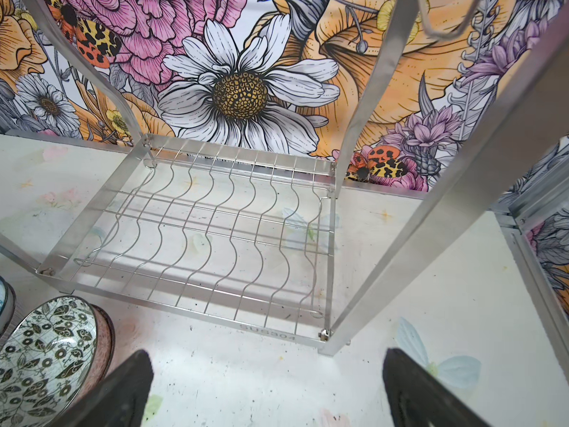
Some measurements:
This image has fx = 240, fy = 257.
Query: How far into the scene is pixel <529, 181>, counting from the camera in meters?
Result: 0.477
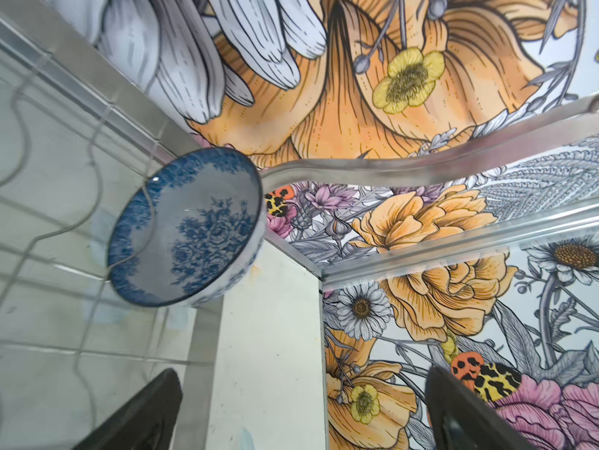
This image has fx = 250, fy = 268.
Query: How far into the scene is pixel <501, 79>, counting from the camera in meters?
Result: 0.250
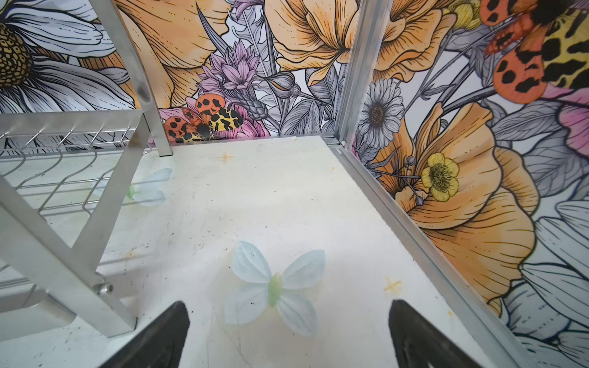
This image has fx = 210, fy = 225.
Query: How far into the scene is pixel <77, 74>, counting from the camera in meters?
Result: 0.316
